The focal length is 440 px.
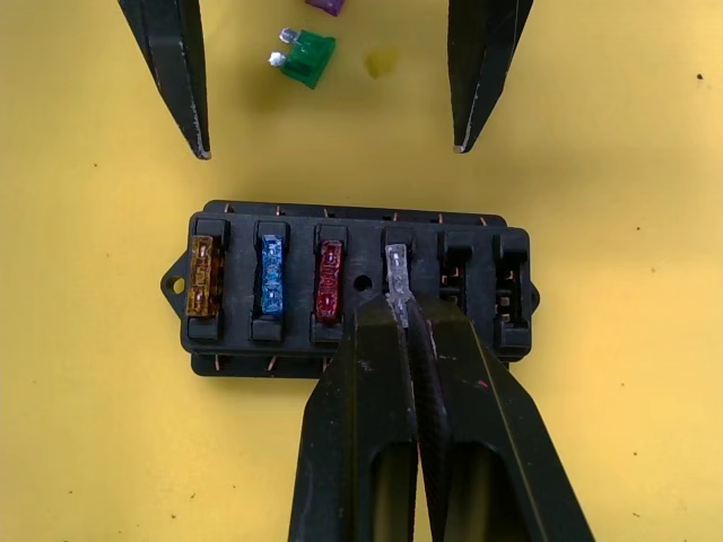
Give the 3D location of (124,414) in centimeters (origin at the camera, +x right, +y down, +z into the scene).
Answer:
(-6.7, 4.1, 12.3)

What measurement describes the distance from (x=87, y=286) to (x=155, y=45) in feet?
0.235

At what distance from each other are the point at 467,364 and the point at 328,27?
0.434 feet

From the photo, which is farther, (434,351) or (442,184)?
(442,184)

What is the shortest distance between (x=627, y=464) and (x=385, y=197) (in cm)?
11.3

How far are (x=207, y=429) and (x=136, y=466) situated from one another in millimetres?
21

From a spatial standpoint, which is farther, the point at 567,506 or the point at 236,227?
the point at 236,227

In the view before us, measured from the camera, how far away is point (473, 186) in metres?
0.145

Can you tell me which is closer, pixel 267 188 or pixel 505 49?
pixel 505 49

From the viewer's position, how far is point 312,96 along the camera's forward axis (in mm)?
146

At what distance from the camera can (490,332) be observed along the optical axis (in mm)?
111

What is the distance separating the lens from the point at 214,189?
13.6 cm

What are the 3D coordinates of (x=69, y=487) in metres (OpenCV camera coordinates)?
(-0.080, 0.060, 0.118)

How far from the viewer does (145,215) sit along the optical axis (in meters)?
0.133

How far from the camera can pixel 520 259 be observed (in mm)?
113

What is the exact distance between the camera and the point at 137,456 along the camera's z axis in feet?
0.398

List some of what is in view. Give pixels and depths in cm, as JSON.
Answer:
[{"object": "fuse box", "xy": [351, 288], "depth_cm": 10.8}, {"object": "pale fuse", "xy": [397, 272], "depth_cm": 10.7}]

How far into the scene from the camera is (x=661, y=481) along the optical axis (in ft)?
0.443
